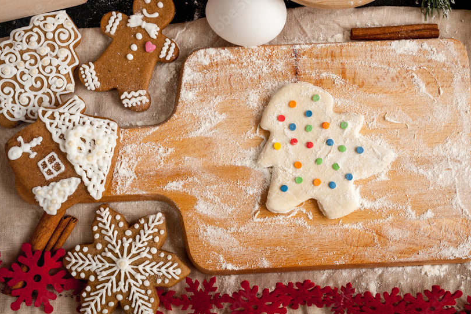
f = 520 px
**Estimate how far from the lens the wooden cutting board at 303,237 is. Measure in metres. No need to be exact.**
It's 0.40 metres away.

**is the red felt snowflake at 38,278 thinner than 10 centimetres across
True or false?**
true

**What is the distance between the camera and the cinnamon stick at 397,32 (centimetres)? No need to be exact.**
Approximately 42 centimetres.

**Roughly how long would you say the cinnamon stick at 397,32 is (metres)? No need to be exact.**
It measures roughly 0.07 metres.

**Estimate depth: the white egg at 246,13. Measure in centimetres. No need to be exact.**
That's 38 centimetres.

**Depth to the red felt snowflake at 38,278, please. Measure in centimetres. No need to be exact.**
That's 41 centimetres.

